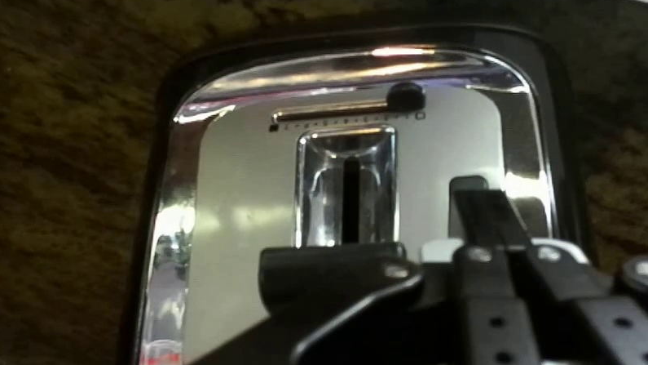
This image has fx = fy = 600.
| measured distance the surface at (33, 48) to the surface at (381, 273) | 0.217 m |
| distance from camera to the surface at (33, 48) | 0.269 m |
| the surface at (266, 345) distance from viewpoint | 0.100 m |
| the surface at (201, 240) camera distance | 0.190 m |
